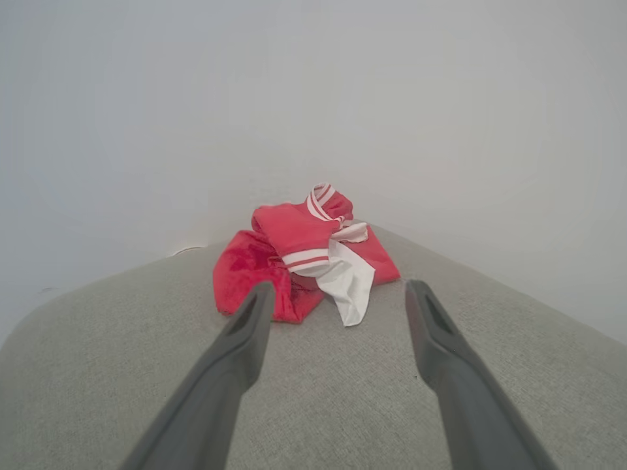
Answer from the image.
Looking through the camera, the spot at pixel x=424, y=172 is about 57 cm away.
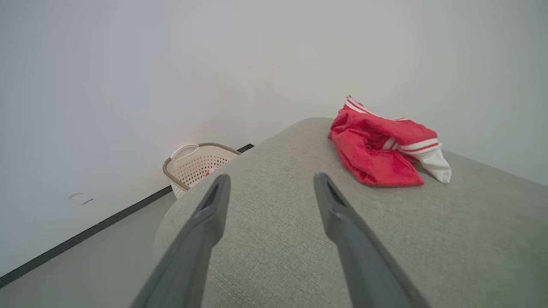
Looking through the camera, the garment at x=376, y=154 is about 33 cm away.
